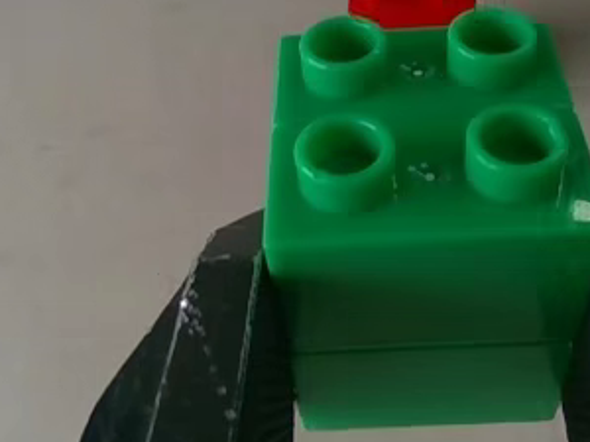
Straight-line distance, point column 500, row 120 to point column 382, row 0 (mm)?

roughly 101 mm

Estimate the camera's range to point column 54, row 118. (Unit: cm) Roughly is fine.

roughly 26 cm

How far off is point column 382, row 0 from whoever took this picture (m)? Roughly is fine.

roughly 0.17 m

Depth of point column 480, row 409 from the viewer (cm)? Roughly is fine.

roughly 9 cm

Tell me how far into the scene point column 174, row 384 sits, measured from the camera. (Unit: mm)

roughly 66 mm

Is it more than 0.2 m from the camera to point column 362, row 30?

nope

